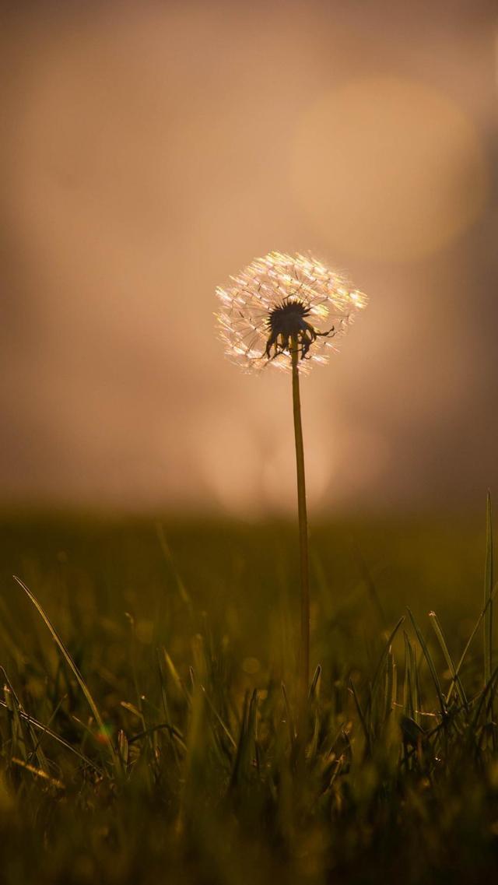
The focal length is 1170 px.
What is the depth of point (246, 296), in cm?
38.3
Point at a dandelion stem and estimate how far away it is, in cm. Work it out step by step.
Location: (302, 535)
Edges: (293, 335), (302, 728)
Apparent span = √((302 − 293)² + (728 − 335)²) = 393 px
True span ≈ 11.3 cm
Depth = focal length × true span ÷ apparent span = 1170 × 11.3 ÷ 393 = 33.6 cm
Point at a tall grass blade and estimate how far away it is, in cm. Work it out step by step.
Location: (77, 676)
Edges: (15, 576), (120, 770)
Apparent span = √((120 − 15)² + (770 − 576)²) = 221 px
True span ≈ 6.9 cm
Depth = focal length × true span ÷ apparent span = 1170 × 6.9 ÷ 221 = 36.5 cm
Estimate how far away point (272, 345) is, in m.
0.364
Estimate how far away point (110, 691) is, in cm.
48.3
